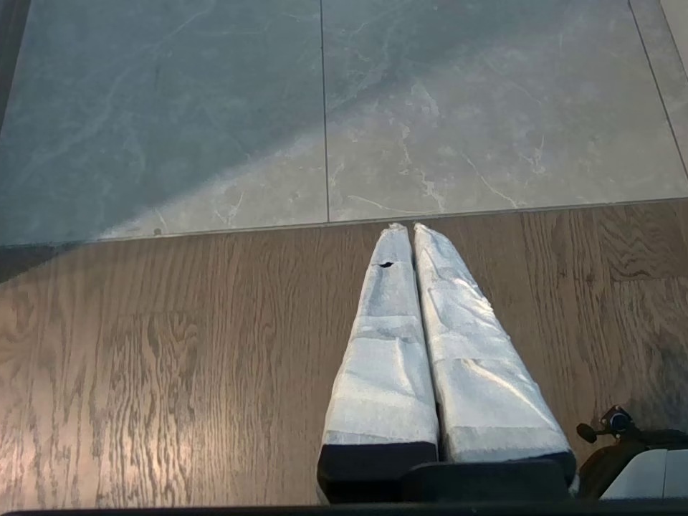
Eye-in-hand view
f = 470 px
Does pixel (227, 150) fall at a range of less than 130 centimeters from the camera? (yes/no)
yes
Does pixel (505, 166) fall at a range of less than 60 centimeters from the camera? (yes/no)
no
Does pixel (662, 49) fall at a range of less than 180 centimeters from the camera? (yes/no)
yes
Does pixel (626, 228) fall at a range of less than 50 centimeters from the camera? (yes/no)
no
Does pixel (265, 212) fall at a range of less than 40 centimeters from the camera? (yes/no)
no
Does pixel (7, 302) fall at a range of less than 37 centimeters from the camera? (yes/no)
no
